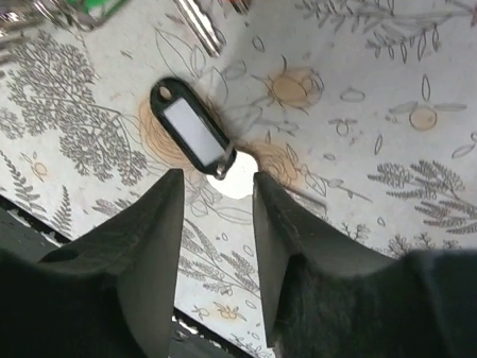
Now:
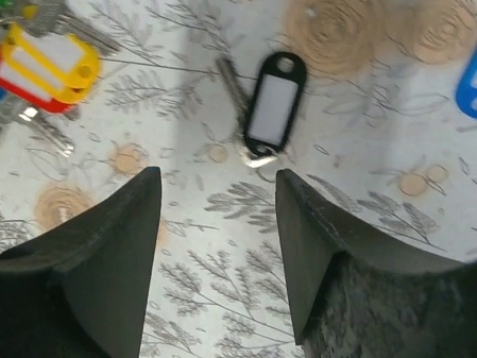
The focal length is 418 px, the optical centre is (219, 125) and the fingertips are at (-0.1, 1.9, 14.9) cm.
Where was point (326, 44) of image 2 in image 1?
out of view
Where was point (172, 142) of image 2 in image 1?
[367, 86]
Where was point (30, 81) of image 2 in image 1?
out of view
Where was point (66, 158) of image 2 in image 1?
[206, 58]
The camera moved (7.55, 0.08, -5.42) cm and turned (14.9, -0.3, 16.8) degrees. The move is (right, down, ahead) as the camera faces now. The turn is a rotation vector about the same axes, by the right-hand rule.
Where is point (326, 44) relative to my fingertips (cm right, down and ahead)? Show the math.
Match in image 1: out of view, so can't triangulate
Depth: about 17.5 cm
Right of the camera = (x - centre x) * depth / focal length = (326 - 219) * 17.5 / 418 = 4.5 cm
Down from the camera = (y - centre y) * depth / focal length = (44 - 125) * 17.5 / 418 = -3.4 cm
From the fingertips = (right, down, depth) - fingertips = (4.5, -3.4, 17.5) - (-0.1, 1.9, 14.9) = (4.6, -5.3, 2.6) cm
If I closed now, would that point be between the fingertips? no
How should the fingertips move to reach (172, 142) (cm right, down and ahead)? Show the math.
Match in image 1: (367, 86)
Lens distortion: small
Corrected for the turn = (367, 86) rotated by (-14.9, 0.3, -16.8) degrees = (367, 152)
Shift in x = 367 - 172 = 195 px
Pixels from centre = 367 - 219 = 148 px
Depth = (focal length * move right - pixels from centre * move ahead) / shift = (418 * 7.55 - 148 * (-5.42)) / 195 = (3155.9 - (-802.16)) / 195 = 3958.06 / 195 = 20.3 cm
Right of the camera = (x - centre x) * depth / focal length = (172 - 219) * 20.3 / 418 = -2.3 cm
Down from the camera = (y - centre y) * depth / focal length = (142 - 125) * 20.3 / 418 = 0.8 cm
From the fingertips = (right, down, depth) - fingertips = (-2.3, 0.8, 20.3) - (-0.1, 1.9, 14.9) = (-2.2, -1.1, 5.4) cm
If I closed now, would that point be between the fingertips? no
